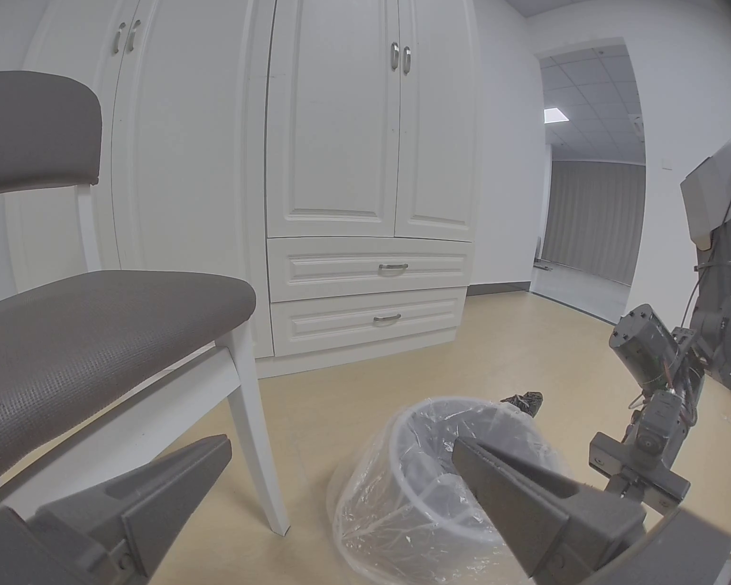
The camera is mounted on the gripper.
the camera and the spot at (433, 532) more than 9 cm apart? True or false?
True
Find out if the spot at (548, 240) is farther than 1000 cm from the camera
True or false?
False
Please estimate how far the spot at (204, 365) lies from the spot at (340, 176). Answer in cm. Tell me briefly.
The distance is about 64.3 cm.
